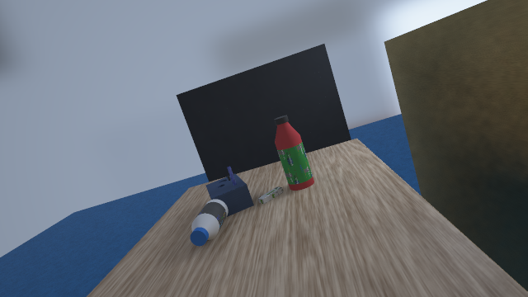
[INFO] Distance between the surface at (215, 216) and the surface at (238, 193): 10 centimetres
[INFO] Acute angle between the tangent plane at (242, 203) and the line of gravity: 0°
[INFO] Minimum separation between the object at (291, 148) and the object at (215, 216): 15 centimetres
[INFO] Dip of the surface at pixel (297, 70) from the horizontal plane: 90°
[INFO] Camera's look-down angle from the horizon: 11°
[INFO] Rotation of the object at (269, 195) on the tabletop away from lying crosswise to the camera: 39°
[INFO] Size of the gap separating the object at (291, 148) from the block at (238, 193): 9 centimetres
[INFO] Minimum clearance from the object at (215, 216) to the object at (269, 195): 7 centimetres
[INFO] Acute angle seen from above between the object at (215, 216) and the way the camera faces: 11°
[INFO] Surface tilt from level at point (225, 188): 0°
